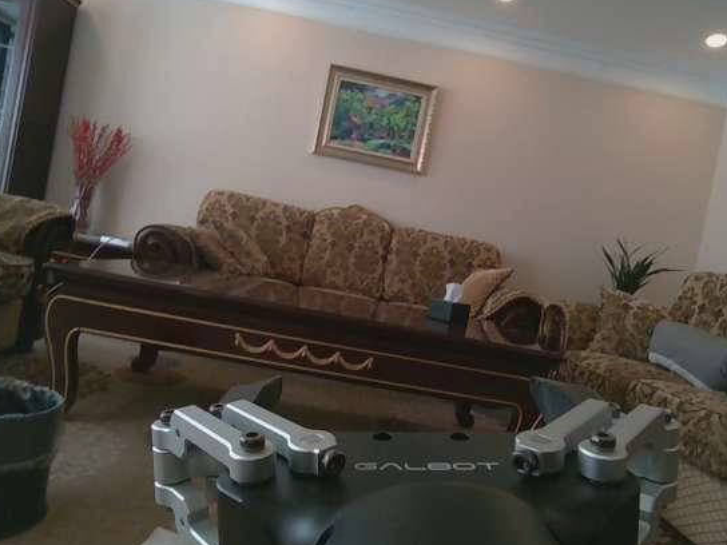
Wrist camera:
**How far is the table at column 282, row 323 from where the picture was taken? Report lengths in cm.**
Looks like 170.4 cm.

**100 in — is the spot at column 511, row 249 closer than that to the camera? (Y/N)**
N

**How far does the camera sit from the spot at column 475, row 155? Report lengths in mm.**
Maybe 3769 mm.

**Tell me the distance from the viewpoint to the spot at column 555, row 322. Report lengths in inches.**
109.1 in, roughly.

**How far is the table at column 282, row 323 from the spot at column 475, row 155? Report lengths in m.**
Roughly 2.539 m.

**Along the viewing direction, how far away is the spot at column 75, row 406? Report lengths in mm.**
About 1861 mm.

